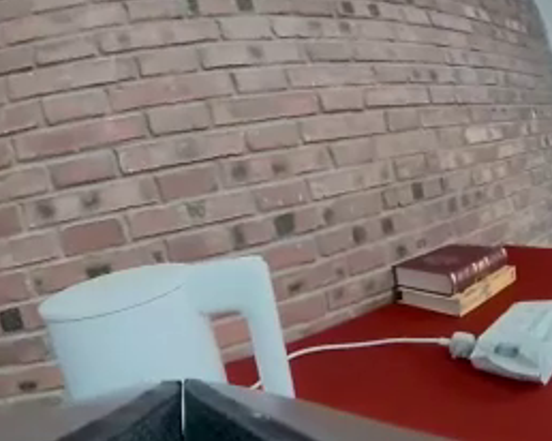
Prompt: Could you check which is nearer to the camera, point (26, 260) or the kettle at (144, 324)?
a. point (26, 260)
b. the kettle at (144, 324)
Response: b

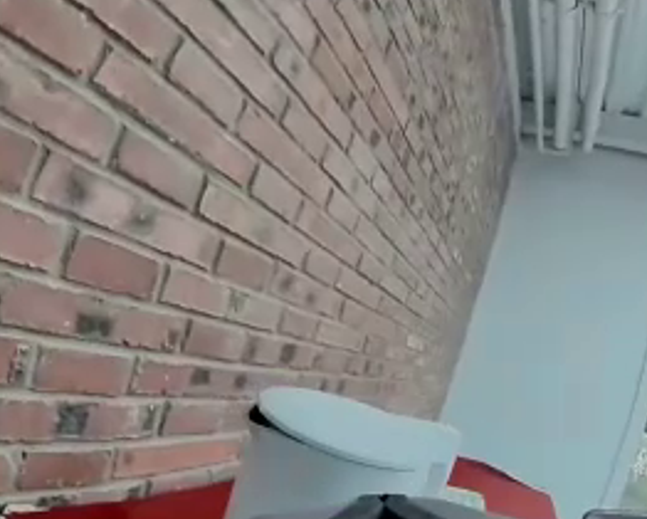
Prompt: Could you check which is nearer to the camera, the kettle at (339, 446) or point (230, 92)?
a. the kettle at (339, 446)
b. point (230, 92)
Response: a

